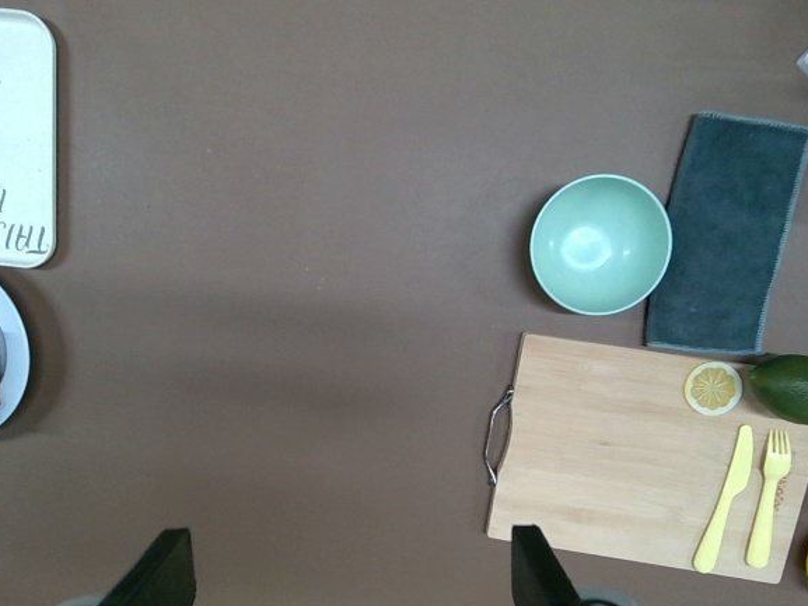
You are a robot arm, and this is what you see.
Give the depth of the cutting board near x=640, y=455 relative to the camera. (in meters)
0.585 meters or so.
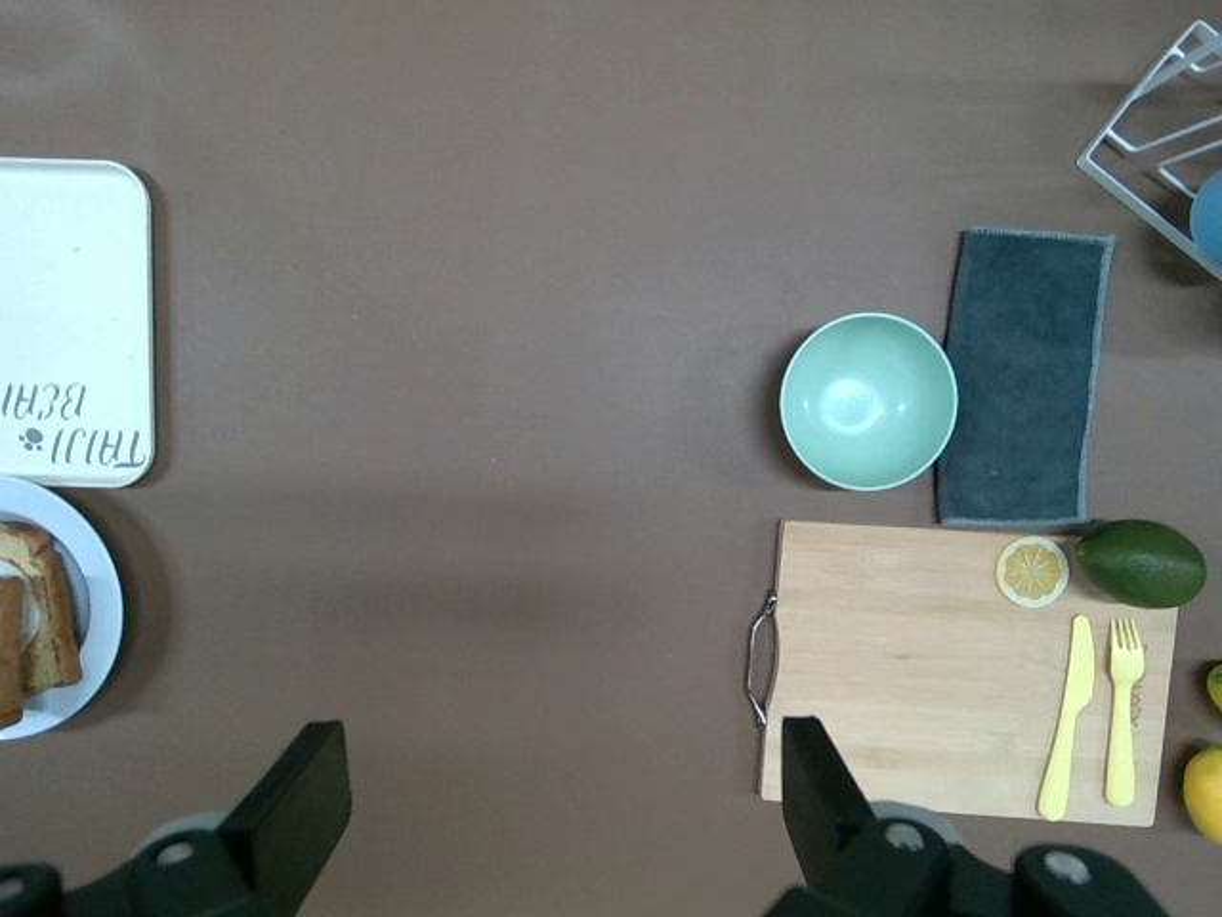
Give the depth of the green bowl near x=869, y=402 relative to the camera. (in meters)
0.593 meters or so.
